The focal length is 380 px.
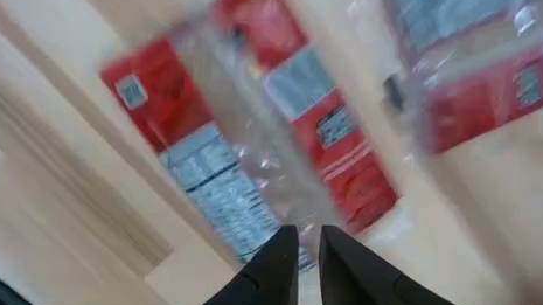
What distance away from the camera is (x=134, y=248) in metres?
0.213

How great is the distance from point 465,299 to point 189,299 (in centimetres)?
19.2

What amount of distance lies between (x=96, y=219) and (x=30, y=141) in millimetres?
51

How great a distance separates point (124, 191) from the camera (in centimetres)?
20.9

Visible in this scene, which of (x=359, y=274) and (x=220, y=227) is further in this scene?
(x=220, y=227)

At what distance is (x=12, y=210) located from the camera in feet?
0.652

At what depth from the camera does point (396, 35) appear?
9.02 inches

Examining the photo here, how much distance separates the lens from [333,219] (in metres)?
0.231

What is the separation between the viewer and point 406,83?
232mm

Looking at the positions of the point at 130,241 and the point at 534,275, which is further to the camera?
the point at 534,275

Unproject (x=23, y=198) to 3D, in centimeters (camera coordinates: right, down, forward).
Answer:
(-13.0, 2.4, 19.9)

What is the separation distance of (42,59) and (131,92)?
0.147 ft

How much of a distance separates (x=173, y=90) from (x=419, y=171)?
0.517 feet

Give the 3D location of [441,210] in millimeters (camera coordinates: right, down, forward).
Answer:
(113, 39, 250)

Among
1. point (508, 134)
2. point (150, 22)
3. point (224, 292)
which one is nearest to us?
point (224, 292)

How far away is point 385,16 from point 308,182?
0.107m

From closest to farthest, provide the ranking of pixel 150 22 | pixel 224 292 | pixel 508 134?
1. pixel 224 292
2. pixel 150 22
3. pixel 508 134

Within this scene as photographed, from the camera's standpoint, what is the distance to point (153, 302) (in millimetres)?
218

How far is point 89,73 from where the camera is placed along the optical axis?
0.200 meters

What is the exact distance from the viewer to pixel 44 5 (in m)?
0.192

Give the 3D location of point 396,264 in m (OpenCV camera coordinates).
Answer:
(0.083, 0.074, 0.247)

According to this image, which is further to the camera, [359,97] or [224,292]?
[359,97]

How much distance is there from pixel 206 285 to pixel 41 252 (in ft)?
0.300
